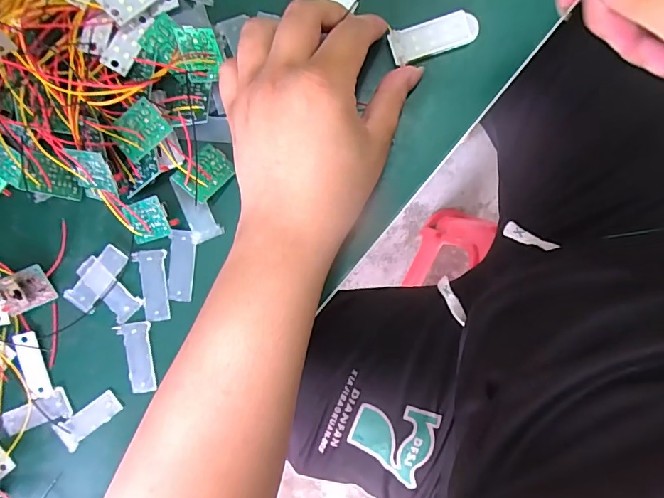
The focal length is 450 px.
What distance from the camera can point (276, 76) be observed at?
0.237m

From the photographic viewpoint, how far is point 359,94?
0.300 metres

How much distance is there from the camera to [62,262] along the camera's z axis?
12.00 inches

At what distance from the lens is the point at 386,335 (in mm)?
465

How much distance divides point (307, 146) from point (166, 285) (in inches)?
5.76

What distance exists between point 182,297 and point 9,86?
16.0 centimetres

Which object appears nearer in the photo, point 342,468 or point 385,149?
point 385,149

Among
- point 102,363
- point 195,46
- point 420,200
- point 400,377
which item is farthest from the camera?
point 420,200

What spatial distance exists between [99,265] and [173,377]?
0.330 ft

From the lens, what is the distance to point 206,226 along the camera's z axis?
0.989 feet

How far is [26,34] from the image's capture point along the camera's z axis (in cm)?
25.8

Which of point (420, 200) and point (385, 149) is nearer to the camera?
point (385, 149)

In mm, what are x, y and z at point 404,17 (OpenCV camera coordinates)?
(51, -163, 317)

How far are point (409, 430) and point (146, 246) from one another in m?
0.290

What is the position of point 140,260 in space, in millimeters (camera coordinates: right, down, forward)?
(-130, 7, 305)

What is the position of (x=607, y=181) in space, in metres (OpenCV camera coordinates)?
(0.267, -0.065, 0.436)

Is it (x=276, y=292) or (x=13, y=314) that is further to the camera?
(x=13, y=314)

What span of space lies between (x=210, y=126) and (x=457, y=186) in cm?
78.4

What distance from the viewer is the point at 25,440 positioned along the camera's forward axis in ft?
1.029

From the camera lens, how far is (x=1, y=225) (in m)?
0.310

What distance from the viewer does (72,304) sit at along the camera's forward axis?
0.998 ft

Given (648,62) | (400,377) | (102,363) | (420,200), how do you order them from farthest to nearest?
(420,200) > (400,377) > (102,363) > (648,62)

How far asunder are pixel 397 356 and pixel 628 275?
0.701 ft
